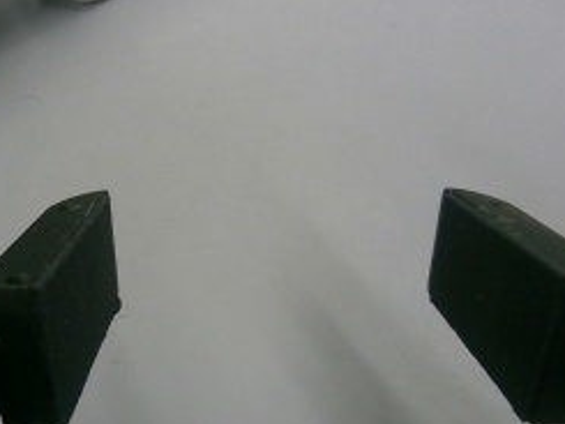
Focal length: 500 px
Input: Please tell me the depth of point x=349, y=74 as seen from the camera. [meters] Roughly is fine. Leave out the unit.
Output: 0.24
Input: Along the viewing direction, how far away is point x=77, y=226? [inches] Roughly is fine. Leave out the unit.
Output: 3
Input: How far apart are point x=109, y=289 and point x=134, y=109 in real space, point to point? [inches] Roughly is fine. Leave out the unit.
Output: 7
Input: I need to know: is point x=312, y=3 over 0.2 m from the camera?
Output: Yes.
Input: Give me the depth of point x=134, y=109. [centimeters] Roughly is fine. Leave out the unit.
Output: 25
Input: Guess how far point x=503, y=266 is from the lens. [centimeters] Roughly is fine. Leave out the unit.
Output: 9
